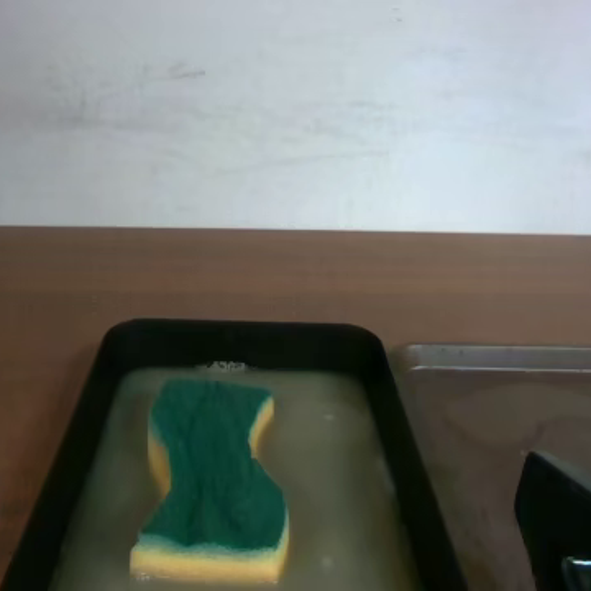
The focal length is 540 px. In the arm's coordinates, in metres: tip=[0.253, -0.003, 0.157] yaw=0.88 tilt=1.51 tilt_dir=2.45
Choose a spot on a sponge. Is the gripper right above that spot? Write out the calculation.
Sponge: at (212, 540)
Where the gripper would land: below the picture
Offset right in the picture: about -0.015 m
Offset up in the picture: about 0.084 m
Picture right, in the arm's axes = (cos(yaw), sin(yaw)) = (cos(0.88), sin(0.88)) = (0.637, 0.771)
Picture up, in the arm's axes = (-sin(yaw), cos(yaw)) = (-0.771, 0.637)
Move = offset right * picture right + offset up * picture up = -0.015 * (0.637, 0.771) + 0.084 * (-0.771, 0.637) = (-0.074, 0.042) m
New position = tip + move = (0.253, -0.003) + (-0.074, 0.042) = (0.179, 0.039) m
Distance to move = sqrt((-0.074)^2 + 0.042^2) = 0.085 m
Lined up (within 0.02 m)? 0.085 >= 0.02, so no
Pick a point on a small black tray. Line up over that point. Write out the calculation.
Small black tray: at (146, 343)
Where the gripper would land: below the picture
Offset right in the picture: about -0.073 m
Offset up in the picture: about 0.242 m
Picture right, in the arm's axes = (cos(yaw), sin(yaw)) = (cos(0.88), sin(0.88)) = (0.637, 0.771)
Picture up, in the arm's axes = (-sin(yaw), cos(yaw)) = (-0.771, 0.637)
Move = offset right * picture right + offset up * picture up = -0.073 * (0.637, 0.771) + 0.242 * (-0.771, 0.637) = (-0.233, 0.098) m
New position = tip + move = (0.253, -0.003) + (-0.233, 0.098) = (0.020, 0.095) m
Distance to move = sqrt((-0.233)^2 + 0.098^2) = 0.253 m
Lined up already (within 0.02 m)? 0.253 >= 0.02, so no
